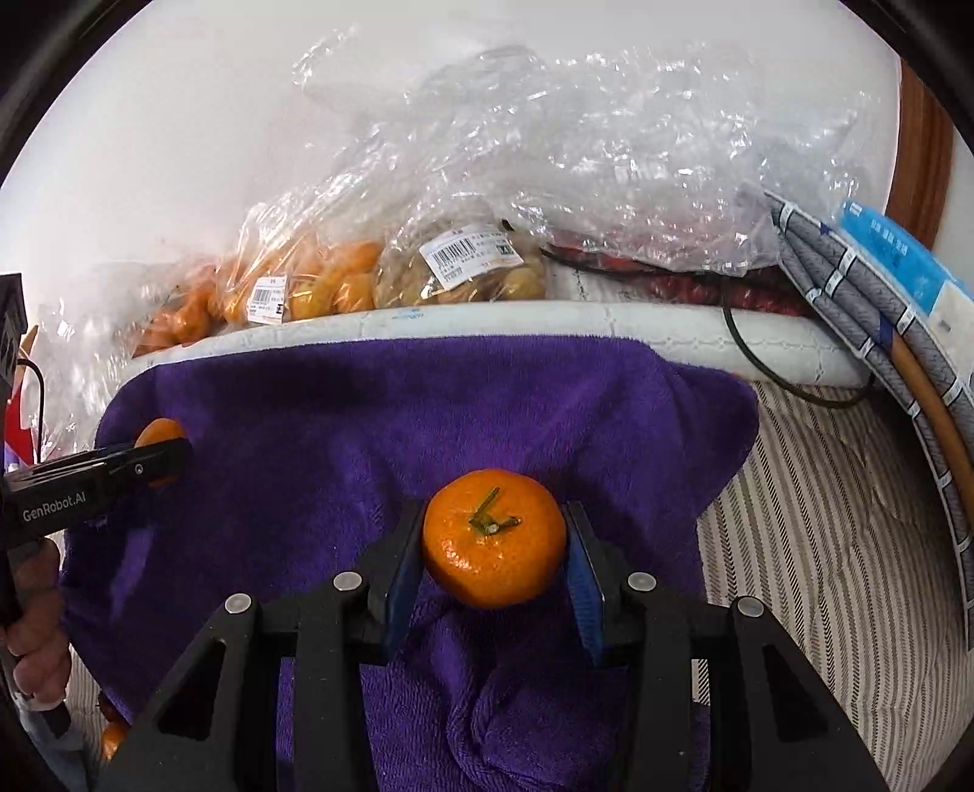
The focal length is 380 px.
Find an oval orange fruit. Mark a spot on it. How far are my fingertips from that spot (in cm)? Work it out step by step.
Where the fingertips would meet: at (497, 517), depth: about 12.9 cm
Oval orange fruit: at (492, 526), depth: about 9.7 cm
Forward = object depth - fingertip depth = 9.7 - 12.9 = -3.2 cm
Right of the fingertips: about -0.2 cm
Down from the fingertips: about -0.7 cm
Distance = sqrt(forward^2 + right^2 + down^2) = sqrt((-3.2)^2 + (-0.2)^2 + (-0.7)^2) = 3.3 cm
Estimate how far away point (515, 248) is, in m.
0.216
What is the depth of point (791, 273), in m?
0.145
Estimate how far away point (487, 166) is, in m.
0.205
